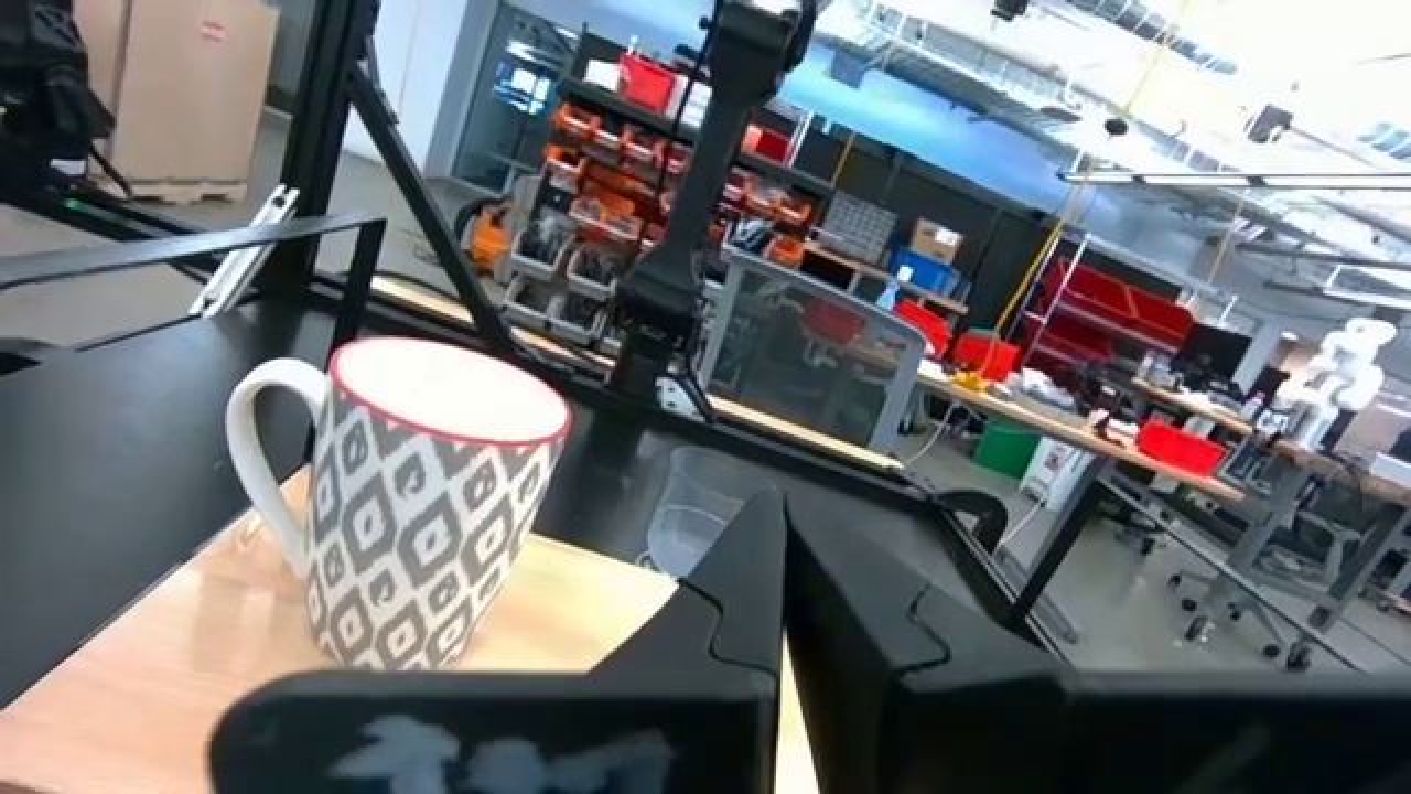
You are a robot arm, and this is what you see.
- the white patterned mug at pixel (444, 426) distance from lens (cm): 22
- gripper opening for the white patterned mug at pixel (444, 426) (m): 0.11
